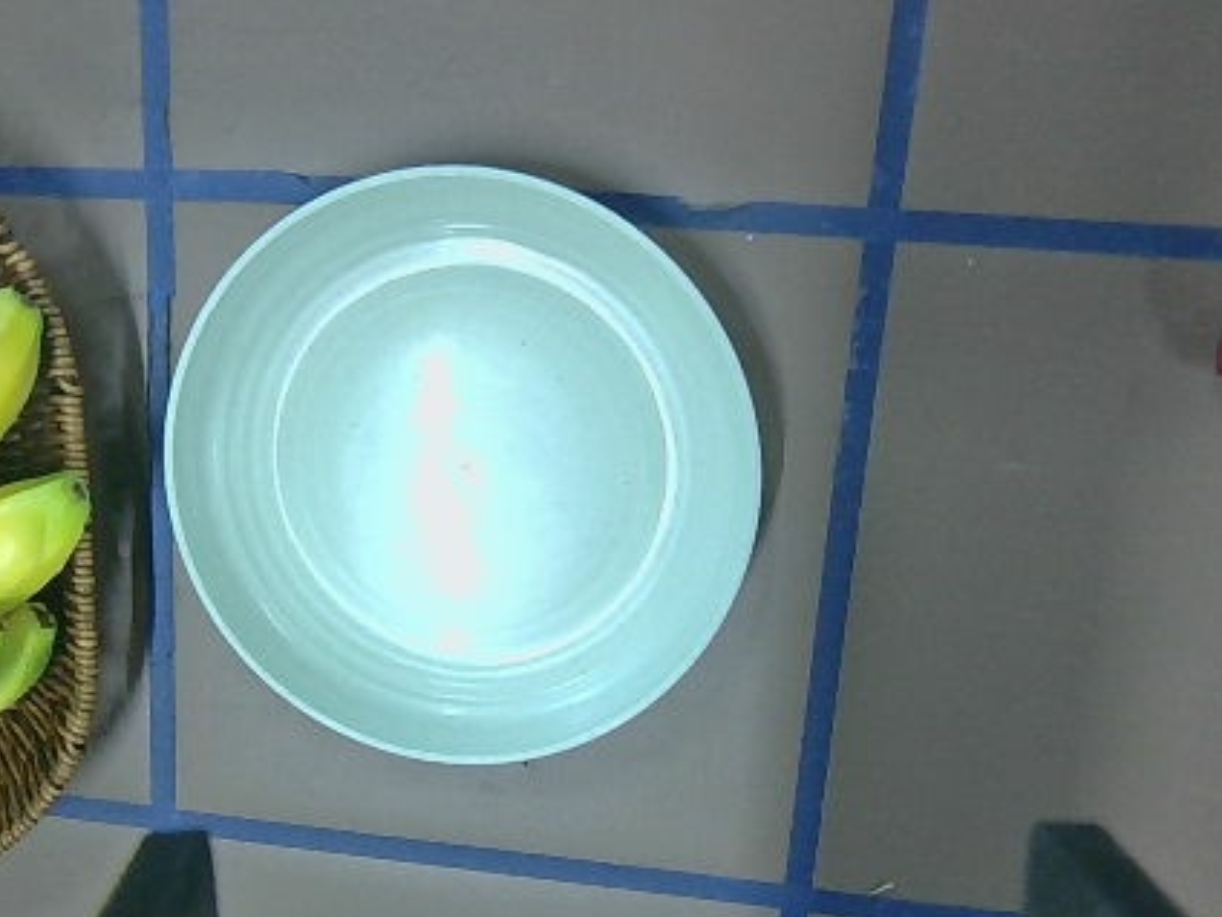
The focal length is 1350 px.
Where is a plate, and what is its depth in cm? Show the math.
Position in the image: (462, 445)
Endpoints: (248, 250), (676, 678)
Size in pixels = √((676 − 248)² + (678 − 250)²) = 605 px
True size ≈ 19.5 cm
Distance from the camera = focal length × true size / size in pixels = 1350 × 19.5 / 605 = 43.5 cm
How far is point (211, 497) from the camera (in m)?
0.455
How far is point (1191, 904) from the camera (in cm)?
46.1
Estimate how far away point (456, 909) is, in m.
0.503
